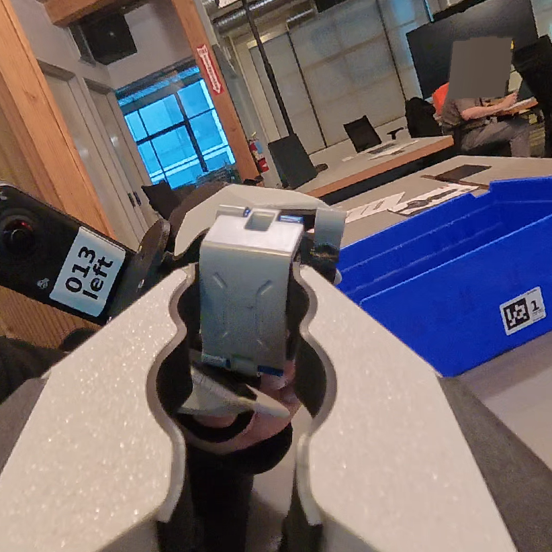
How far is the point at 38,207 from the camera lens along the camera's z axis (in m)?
0.25

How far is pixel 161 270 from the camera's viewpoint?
24.5 cm

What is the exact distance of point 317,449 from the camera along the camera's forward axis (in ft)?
0.26

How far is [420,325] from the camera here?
1.468 feet

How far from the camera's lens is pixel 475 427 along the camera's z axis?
0.277ft

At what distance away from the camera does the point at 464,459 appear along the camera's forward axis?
7.8 cm

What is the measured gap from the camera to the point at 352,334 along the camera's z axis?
4.14 inches

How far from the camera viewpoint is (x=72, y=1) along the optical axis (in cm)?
512.0

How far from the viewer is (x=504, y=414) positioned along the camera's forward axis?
398 mm
